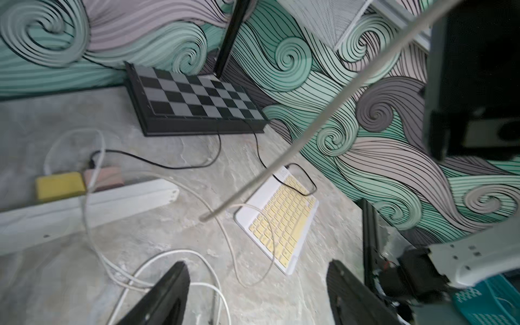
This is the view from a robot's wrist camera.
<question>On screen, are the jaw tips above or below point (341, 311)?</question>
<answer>The jaw tips appear above point (341, 311) in the image.</answer>
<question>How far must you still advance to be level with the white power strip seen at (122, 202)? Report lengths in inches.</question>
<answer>Approximately 5.3 in.</answer>
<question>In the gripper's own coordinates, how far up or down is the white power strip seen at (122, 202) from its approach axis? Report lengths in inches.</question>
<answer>Move the gripper 2.5 in down.</answer>
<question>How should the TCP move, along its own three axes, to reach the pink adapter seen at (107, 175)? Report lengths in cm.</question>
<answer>The hand-frame displacement from the fingertips to the pink adapter seen at (107, 175) is 21.5 cm to the left, 4.2 cm down and 16.6 cm forward.</answer>
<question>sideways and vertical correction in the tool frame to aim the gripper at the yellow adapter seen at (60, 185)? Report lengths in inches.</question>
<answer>Move 9.6 in to the left and 1.4 in down.</answer>
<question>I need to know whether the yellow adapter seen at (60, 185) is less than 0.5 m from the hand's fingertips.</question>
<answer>Yes</answer>
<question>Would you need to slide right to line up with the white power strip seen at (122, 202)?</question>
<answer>No</answer>
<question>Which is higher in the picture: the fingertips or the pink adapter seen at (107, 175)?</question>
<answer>The pink adapter seen at (107, 175) is higher in the picture.</answer>
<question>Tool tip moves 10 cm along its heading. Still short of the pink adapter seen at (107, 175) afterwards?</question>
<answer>Yes</answer>
